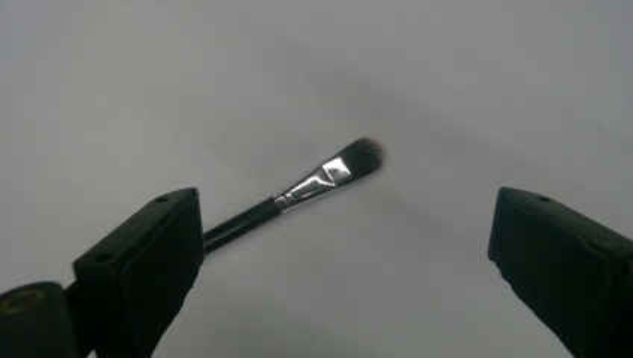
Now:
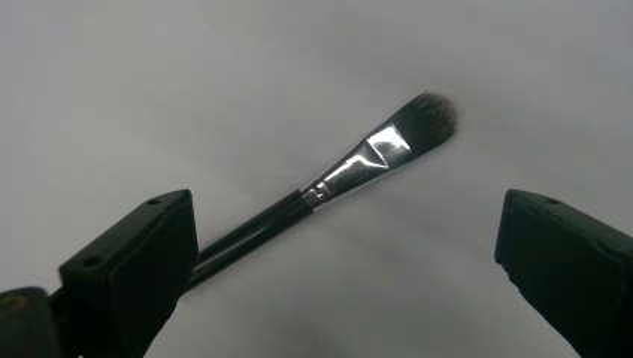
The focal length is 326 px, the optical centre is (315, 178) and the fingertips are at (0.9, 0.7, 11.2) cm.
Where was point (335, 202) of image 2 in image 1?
[299, 206]
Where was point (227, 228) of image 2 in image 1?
[213, 224]
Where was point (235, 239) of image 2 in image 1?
[218, 233]
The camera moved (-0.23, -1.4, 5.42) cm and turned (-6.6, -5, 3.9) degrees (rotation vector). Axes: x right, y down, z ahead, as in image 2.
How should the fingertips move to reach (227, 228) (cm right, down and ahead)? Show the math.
Match in image 1: (213, 224)
Lens distortion: small
Without the rotation = (213, 224) rotated by (6.6, 5, -3.9) degrees = (246, 191)
Parallax in y = 191 - 228 = -37 px
Pixels from centre = 191 - 178 = 13 px
Depth = (focal length * move down - pixels from centre * move ahead) / parallax = (326 * (-1.4) - 13 * 5.42) / (-37) = (-456.4 - 70.46) / (-37) = -526.86 / (-37) = 14.2 cm
Right of the camera = (x - centre x) * depth / focal length = (227 - 315) * 14.2 / 326 = -3.8 cm
Down from the camera = (y - centre y) * depth / focal length = (228 - 178) * 14.2 / 326 = 2.2 cm
From the fingertips = (right, down, depth) - fingertips = (-3.8, 2.2, 14.2) - (0.9, 0.7, 11.2) = (-4.7, 1.5, 3.0) cm
Is that point where the fingertips would close? no
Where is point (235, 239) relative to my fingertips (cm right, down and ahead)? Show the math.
Match in image 1: (218, 233)
Lens distortion: small
Without the rotation = (218, 233) rotated by (6.6, 5, -3.9) degrees = (252, 199)
Parallax in y = 199 - 239 = -40 px
Pixels from centre = 199 - 178 = 21 px
Depth = (focal length * move down - pixels from centre * move ahead) / parallax = (326 * (-1.4) - 21 * 5.42) / (-40) = (-456.4 - 113.82) / (-40) = -570.22 / (-40) = 14.3 cm
Right of the camera = (x - centre x) * depth / focal length = (235 - 315) * 14.3 / 326 = -3.5 cm
Down from the camera = (y - centre y) * depth / focal length = (239 - 178) * 14.3 / 326 = 2.7 cm
From the fingertips = (right, down, depth) - fingertips = (-3.5, 2.7, 14.3) - (0.9, 0.7, 11.2) = (-4.4, 2.0, 3.1) cm
Is that point where the fingertips would close? no
